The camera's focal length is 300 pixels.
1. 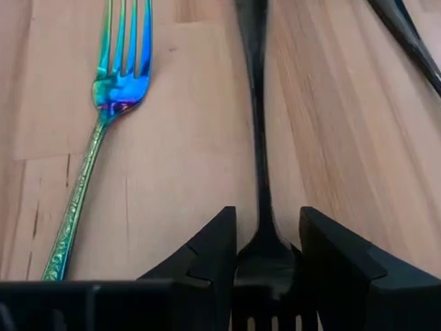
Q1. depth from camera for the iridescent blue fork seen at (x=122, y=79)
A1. The iridescent blue fork seen at (x=122, y=79) has a depth from the camera of 5.2 inches.

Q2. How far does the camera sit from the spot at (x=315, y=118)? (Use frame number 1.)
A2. As far as I can tell, the spot at (x=315, y=118) is 5.0 inches from the camera.

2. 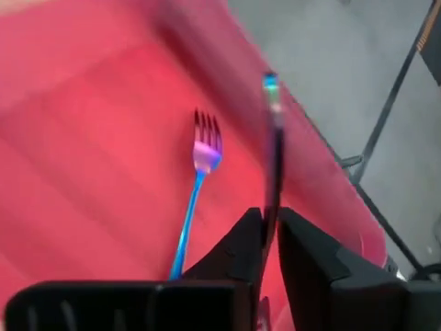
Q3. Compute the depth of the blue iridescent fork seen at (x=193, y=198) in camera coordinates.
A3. The image puts the blue iridescent fork seen at (x=193, y=198) at a depth of 8.6 inches.

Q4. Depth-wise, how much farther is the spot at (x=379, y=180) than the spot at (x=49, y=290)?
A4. The depth gap between the spot at (x=49, y=290) and the farther spot at (x=379, y=180) is 69.4 inches.

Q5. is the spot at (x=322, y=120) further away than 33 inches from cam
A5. Yes.

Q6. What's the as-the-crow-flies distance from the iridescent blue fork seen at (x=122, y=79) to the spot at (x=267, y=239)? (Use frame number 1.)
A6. The direct distance between the iridescent blue fork seen at (x=122, y=79) and the spot at (x=267, y=239) works out to 3.5 inches.

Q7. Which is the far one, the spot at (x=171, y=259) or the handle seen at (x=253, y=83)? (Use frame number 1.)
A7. Ranking the spot at (x=171, y=259) and the handle seen at (x=253, y=83) by depth, the farther comes out as the handle seen at (x=253, y=83).

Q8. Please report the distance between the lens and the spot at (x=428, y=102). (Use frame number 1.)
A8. The distance between the camera and the spot at (x=428, y=102) comes out to 5.1 inches.

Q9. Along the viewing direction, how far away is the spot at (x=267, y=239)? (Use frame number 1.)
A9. From where the picture was taken, the spot at (x=267, y=239) is about 4.0 inches away.

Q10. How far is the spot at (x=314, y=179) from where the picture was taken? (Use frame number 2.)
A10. The spot at (x=314, y=179) is at a depth of 8.9 inches.

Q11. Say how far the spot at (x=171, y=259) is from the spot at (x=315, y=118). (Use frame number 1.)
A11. The 3D distance between the spot at (x=171, y=259) and the spot at (x=315, y=118) comes to 3.5 inches.

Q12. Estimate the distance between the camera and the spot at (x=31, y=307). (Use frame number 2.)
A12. From the lens, the spot at (x=31, y=307) is about 1.4 inches away.

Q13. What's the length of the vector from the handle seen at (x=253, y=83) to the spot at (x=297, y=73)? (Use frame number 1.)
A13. The Euclidean distance from the handle seen at (x=253, y=83) to the spot at (x=297, y=73) measures 0.9 inches.

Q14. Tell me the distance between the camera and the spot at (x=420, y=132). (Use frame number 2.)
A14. Looking through the camera, the spot at (x=420, y=132) is about 87.6 inches away.

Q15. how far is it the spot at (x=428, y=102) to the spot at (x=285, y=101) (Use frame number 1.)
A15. In the real scene, the spot at (x=428, y=102) and the spot at (x=285, y=101) are separated by 2.7 inches, point to point.

